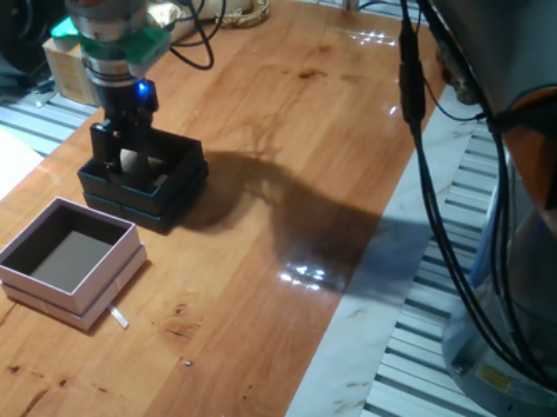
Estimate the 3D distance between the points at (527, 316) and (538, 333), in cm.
2.1
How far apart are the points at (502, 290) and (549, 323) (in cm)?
5.9
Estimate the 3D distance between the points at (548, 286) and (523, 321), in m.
0.05
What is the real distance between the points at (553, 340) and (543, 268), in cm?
7.7
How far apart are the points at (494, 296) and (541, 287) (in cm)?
5.7
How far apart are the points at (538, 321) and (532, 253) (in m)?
0.07
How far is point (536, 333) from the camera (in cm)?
67.5
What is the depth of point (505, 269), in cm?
69.5
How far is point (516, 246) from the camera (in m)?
0.69
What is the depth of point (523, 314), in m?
0.68
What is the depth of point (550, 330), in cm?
66.2
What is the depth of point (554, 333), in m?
0.66
